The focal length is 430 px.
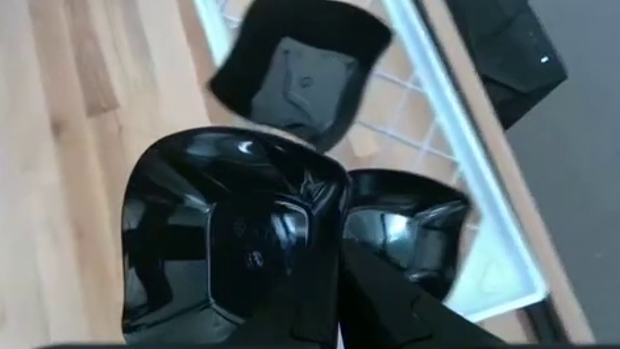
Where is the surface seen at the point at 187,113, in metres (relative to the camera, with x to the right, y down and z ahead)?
(-0.136, -0.067, 0.472)

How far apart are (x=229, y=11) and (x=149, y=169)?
232mm

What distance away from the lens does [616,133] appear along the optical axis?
127.7 cm

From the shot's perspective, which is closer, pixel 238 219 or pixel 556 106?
pixel 238 219

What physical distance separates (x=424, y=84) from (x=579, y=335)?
26.8 cm

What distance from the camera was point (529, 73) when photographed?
2.696 feet

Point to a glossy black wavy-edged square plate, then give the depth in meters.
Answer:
(219, 249), 0.117 meters

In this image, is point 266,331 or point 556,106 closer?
point 266,331

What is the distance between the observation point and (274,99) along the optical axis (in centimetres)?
28.5

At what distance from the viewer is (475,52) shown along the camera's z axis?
84.2cm

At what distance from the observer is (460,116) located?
274 millimetres

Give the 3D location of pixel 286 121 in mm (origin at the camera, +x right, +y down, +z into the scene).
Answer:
(-15, -32, 262)

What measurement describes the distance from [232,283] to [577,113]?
145.7 cm

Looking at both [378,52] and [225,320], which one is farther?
[378,52]

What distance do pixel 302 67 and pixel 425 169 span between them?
10.6 cm

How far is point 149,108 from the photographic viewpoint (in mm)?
476

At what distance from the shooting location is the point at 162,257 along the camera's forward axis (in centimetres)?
12.0

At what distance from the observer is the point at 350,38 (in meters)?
0.27
